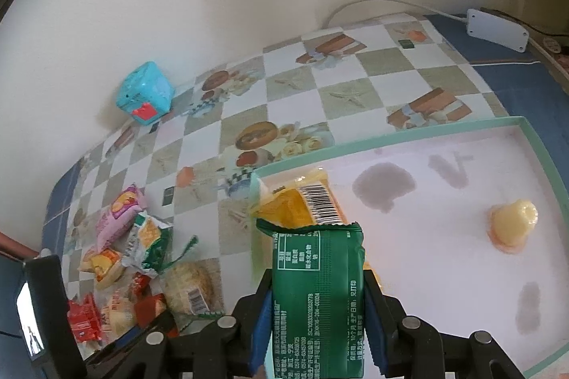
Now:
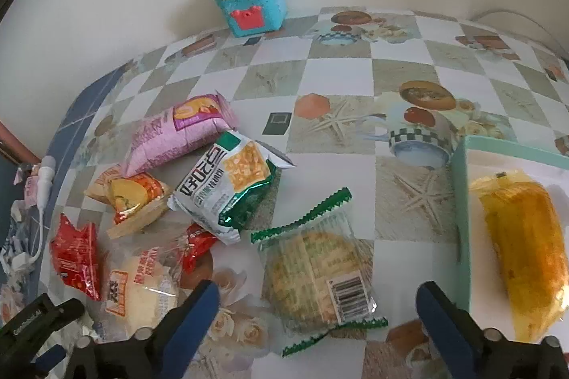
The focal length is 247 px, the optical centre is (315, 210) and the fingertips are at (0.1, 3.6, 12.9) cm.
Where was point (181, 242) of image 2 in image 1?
[132, 283]
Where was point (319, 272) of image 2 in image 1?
[182, 286]
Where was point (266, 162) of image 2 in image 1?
[158, 228]
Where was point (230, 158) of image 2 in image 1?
[141, 230]
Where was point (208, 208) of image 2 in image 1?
[137, 261]
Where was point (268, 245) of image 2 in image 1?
[164, 274]
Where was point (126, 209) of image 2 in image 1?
[102, 272]
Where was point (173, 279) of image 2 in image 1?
[132, 303]
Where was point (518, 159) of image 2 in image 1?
[315, 163]
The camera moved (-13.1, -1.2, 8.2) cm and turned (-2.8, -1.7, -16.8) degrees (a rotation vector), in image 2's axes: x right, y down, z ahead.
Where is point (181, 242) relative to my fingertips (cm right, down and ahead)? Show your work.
In image 1: (132, 283)
Lens distortion: too large to triangulate
Depth ≈ 14.6 cm
Right of the camera ≈ -8.9 cm
Down from the camera ≈ 2.1 cm
Offset = (right, down, depth) - fingertips = (-8.9, 2.1, 14.6) - (0.1, 3.6, 12.9) = (-9.0, -1.5, 1.7) cm
If I closed now, would that point be between the fingertips? no
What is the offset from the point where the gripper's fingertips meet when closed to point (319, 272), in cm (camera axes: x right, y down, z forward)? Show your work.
In image 1: (182, 286)
Lens distortion: too large to triangulate
Depth ≈ 12.5 cm
Right of the camera = (x - centre x) * depth / focal length = (319 - 315) * 12.5 / 247 = 0.2 cm
Down from the camera = (y - centre y) * depth / focal length = (272 - 210) * 12.5 / 247 = 3.1 cm
Offset = (right, down, depth) - fingertips = (0.2, 3.1, 12.5) - (0.1, 3.6, 12.9) = (0.1, -0.5, -0.4) cm
If I closed now, would that point be between the fingertips? yes
